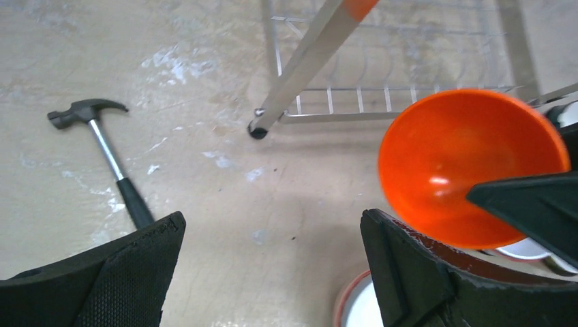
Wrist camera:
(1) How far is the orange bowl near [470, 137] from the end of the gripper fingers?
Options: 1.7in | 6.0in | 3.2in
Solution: 6.0in
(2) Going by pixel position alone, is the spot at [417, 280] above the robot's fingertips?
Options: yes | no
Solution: no
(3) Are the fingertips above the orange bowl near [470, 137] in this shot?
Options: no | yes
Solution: no
